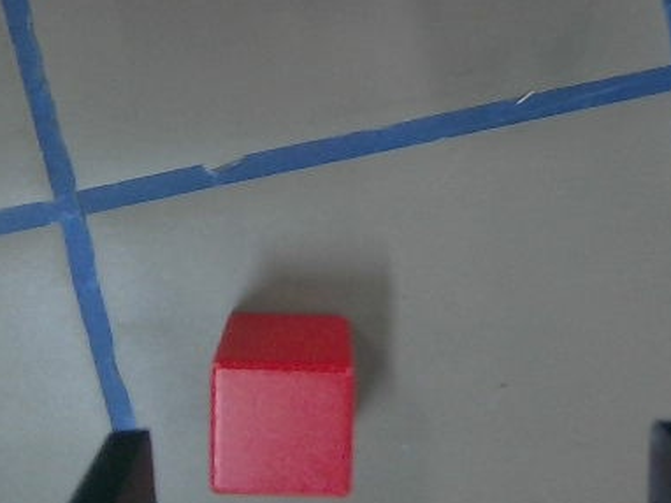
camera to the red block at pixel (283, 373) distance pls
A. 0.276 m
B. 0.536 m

A

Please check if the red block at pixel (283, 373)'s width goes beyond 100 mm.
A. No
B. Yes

A

